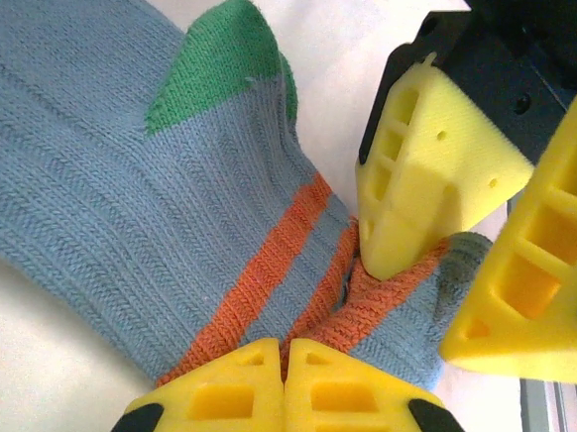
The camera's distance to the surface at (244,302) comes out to 0.098 meters.
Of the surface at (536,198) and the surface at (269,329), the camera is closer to the surface at (536,198).
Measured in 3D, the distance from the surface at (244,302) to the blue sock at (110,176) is 0.043 meters.
